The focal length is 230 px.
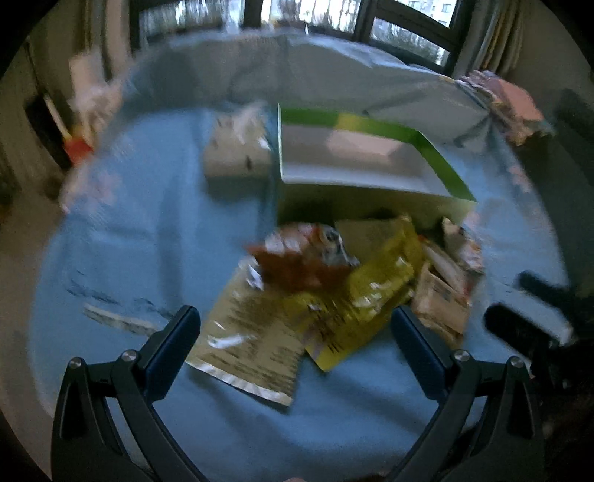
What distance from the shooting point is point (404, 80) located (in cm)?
46.1

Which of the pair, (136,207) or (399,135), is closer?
(136,207)

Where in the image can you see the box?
[371,185]

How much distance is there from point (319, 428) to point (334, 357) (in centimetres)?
6.3

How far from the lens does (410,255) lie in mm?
206

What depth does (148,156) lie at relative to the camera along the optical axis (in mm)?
297

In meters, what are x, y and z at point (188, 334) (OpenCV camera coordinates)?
(-0.050, 0.042, 0.089)

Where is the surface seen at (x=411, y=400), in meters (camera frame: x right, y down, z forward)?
(0.102, 0.142, 0.148)

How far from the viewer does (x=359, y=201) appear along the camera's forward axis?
22.0 cm

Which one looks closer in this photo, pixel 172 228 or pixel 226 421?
pixel 226 421

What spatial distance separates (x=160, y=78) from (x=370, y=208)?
0.620 meters

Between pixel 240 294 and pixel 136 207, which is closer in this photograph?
pixel 240 294

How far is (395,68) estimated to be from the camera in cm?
44.0

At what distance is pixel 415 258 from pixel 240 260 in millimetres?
176

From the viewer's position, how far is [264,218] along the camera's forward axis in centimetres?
25.4

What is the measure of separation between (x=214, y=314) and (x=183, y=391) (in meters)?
0.074

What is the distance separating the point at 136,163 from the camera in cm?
28.4

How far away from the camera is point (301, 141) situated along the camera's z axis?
357 millimetres
